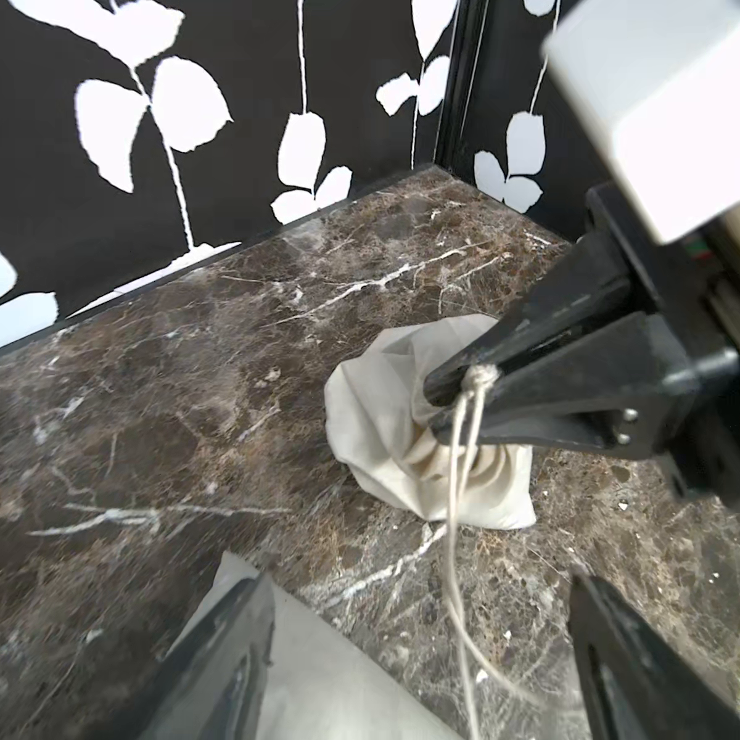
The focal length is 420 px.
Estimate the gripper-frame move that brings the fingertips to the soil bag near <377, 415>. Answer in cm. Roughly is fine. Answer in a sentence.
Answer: It's 2 centimetres to the left, 4 centimetres down and 12 centimetres forward in the gripper's frame.
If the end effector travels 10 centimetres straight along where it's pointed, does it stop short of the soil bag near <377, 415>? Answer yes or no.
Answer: yes
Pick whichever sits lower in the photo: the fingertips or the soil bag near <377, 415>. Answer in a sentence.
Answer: In the photo, the fingertips appear lower than the soil bag near <377, 415>.
